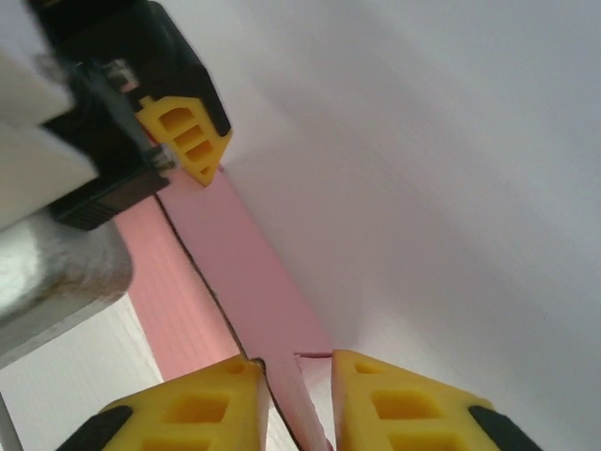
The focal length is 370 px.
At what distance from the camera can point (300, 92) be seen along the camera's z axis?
0.260 m

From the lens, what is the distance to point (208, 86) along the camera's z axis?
12.0cm

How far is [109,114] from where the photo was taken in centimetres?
5.5

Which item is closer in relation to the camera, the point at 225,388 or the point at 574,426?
the point at 225,388

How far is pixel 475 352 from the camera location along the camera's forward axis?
198 millimetres

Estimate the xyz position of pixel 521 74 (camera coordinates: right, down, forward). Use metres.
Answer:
(0.141, -0.097, 0.234)

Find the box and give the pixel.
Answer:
[254,272]

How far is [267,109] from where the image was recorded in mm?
261

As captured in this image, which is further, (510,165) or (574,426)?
(510,165)

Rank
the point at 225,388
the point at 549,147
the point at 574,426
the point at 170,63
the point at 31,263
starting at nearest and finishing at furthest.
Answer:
the point at 31,263 < the point at 225,388 < the point at 170,63 < the point at 574,426 < the point at 549,147

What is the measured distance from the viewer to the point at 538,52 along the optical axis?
23.5 centimetres

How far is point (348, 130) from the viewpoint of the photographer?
0.246 m

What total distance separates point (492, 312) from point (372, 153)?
0.387 feet

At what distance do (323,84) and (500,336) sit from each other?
0.195m

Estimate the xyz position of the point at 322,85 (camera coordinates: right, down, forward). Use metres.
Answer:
(0.014, -0.099, 0.258)

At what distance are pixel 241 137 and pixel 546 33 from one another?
0.213 m

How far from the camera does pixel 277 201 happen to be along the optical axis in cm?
24.1
